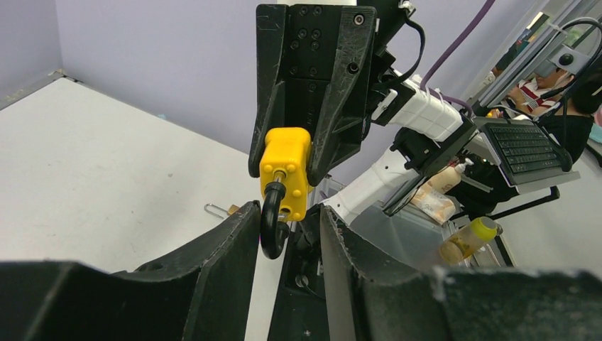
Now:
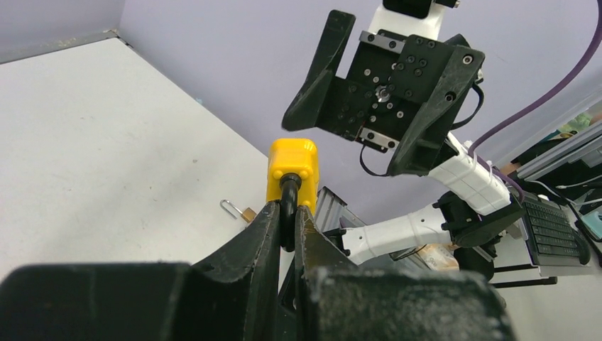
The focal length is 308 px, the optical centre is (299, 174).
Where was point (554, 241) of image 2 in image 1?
[530, 158]
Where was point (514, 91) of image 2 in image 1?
[457, 23]
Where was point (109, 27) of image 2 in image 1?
[54, 68]
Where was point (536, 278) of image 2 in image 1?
[540, 197]
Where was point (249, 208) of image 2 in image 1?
[233, 205]
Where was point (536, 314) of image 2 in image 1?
[550, 229]
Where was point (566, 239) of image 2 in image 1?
[542, 152]
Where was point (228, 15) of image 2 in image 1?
[161, 26]
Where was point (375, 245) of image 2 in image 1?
[353, 207]
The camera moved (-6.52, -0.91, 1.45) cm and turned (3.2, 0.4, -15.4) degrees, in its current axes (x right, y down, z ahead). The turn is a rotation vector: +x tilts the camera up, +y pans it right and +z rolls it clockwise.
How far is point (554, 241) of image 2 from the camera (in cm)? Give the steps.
In image 1: (530, 158)
Lens distortion: small
Without the rotation = (530, 158) rotated by (-3.2, -0.4, 15.4) degrees = (521, 237)
Disparity in x = 521 - 554 = -33 px
Pixels from centre = 521 - 299 = 222 px
Depth = (focal length * move right - pixels from centre * move ahead) / disparity = (308 * (-6.52) - 222 * 1.45) / (-33) = (-2008.16 - 321.9) / (-33) = -2330.06 / (-33) = 70.6 cm
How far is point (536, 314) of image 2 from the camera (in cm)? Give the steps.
In image 1: (550, 229)
Lens distortion: small
Without the rotation = (550, 229) rotated by (-3.2, -0.4, 15.4) degrees = (525, 312)
Disparity in x = 525 - 536 = -11 px
Pixels from centre = 525 - 299 = 226 px
Depth = (focal length * move right - pixels from centre * move ahead) / disparity = (308 * (-6.52) - 226 * 1.45) / (-11) = (-2008.16 - 327.7) / (-11) = -2335.86 / (-11) = 212.4 cm
